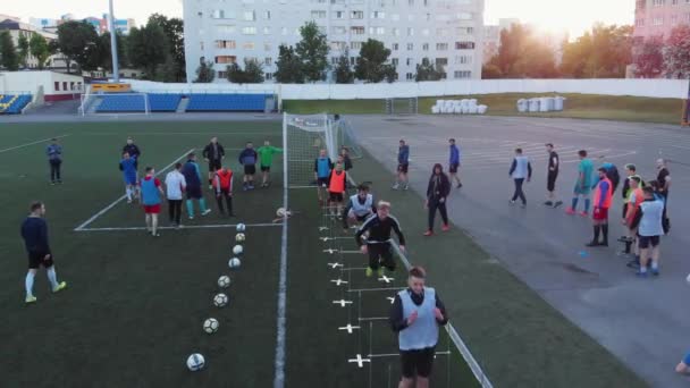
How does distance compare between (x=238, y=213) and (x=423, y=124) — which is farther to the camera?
(x=423, y=124)

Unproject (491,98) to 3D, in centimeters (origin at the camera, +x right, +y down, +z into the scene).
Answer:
(2164, -1412, 7475)

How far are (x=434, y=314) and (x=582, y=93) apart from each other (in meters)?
73.3

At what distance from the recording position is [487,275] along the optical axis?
1087 cm

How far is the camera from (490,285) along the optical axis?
1031 centimetres

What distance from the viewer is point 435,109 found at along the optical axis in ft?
214

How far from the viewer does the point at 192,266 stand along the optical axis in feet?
38.1

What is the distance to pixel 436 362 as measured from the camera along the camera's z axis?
7.45m

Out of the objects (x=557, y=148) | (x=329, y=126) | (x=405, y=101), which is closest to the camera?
(x=329, y=126)

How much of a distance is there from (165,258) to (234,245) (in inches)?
69.1

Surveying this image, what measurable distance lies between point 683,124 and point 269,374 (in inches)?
1920

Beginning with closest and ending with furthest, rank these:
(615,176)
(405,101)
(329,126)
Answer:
(615,176)
(329,126)
(405,101)

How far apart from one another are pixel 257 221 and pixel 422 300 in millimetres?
10214

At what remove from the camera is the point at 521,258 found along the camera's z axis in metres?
11.9

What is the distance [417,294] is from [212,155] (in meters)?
14.6

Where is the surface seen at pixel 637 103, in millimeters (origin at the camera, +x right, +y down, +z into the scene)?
(33943, -10480, 58969)

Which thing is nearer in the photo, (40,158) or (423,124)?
(40,158)

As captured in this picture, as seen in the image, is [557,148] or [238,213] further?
[557,148]

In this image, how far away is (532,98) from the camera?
7006 cm

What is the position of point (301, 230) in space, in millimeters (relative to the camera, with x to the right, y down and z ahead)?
(-1245, 1051, 14461)

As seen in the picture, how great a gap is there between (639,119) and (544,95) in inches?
960

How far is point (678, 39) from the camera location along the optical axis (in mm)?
67125

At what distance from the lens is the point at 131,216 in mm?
16156
